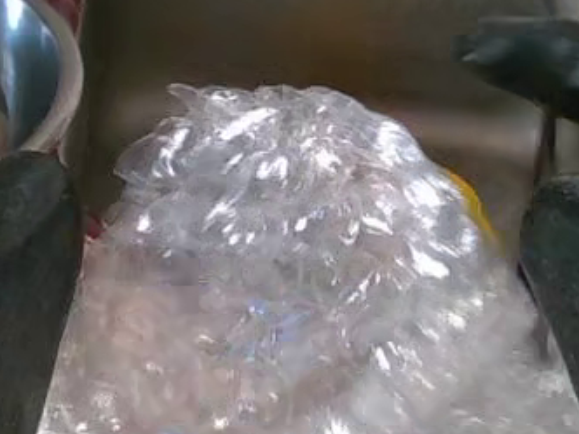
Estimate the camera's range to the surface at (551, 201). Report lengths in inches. about 3.9 inches
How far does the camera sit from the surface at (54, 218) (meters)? about 0.087 meters
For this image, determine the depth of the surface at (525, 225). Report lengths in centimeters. about 10.7 centimeters
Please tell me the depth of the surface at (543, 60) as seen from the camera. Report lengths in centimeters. about 19.1 centimeters
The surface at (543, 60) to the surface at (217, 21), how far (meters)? about 0.301 meters
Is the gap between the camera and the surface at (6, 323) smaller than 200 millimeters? yes
